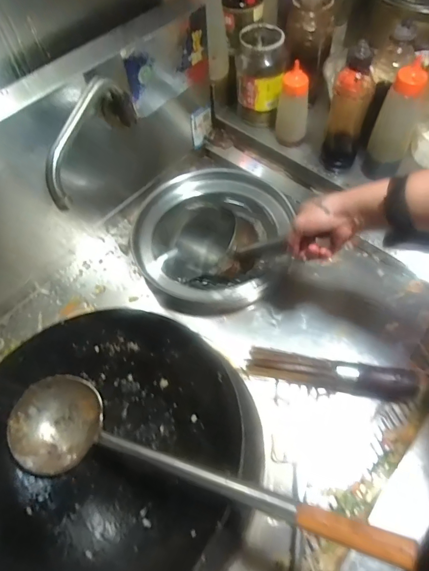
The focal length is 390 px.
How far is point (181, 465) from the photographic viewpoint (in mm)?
476

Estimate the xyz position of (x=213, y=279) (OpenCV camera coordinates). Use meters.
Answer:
(0.001, -0.011, 0.735)

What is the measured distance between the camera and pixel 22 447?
22.32 inches

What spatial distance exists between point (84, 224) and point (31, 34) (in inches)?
13.18

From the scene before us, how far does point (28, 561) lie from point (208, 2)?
0.886 m

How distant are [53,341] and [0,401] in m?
0.102

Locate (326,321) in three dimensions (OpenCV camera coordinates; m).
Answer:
(0.206, 0.068, 0.700)

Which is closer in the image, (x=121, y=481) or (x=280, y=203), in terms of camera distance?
(x=121, y=481)

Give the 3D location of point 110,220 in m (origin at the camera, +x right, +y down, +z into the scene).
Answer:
(-0.217, -0.136, 0.869)

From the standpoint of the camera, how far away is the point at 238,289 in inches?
27.65

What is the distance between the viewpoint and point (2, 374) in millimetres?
583

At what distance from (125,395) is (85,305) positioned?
0.737ft

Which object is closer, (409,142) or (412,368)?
(412,368)

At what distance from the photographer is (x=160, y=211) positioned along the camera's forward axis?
809 millimetres

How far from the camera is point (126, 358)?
622 millimetres

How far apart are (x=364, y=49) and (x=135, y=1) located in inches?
30.45

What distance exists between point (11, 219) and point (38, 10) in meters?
0.804

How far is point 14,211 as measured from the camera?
770 millimetres

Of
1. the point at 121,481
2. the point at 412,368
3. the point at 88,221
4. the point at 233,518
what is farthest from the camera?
the point at 88,221

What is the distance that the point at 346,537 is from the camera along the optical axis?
35.9cm

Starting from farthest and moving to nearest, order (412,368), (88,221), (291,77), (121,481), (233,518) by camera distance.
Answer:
(88,221)
(291,77)
(412,368)
(121,481)
(233,518)

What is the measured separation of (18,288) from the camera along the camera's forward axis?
771 millimetres

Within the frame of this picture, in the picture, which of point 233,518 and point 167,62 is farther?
point 167,62
